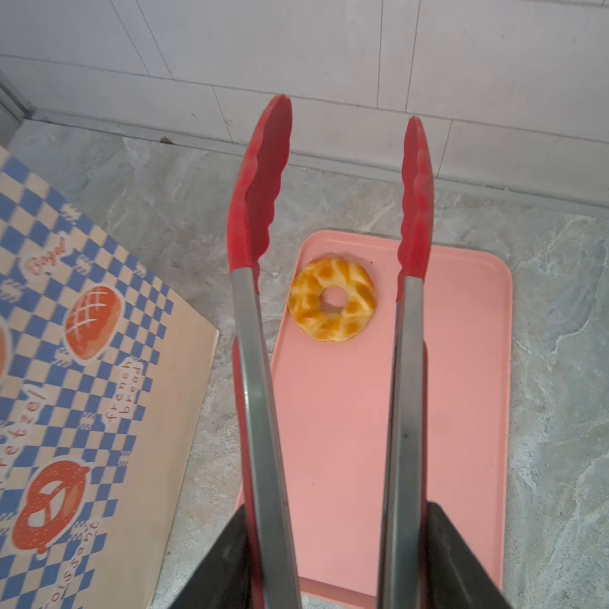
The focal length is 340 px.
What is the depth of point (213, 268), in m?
0.463
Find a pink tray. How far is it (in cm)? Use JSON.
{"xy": [333, 379], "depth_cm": 39.9}
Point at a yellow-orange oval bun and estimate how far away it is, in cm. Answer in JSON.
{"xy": [326, 271], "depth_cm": 41.7}
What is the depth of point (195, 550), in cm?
35.6
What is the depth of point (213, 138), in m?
0.562
